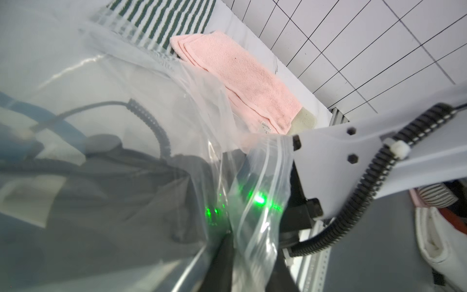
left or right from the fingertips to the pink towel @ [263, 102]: Right.
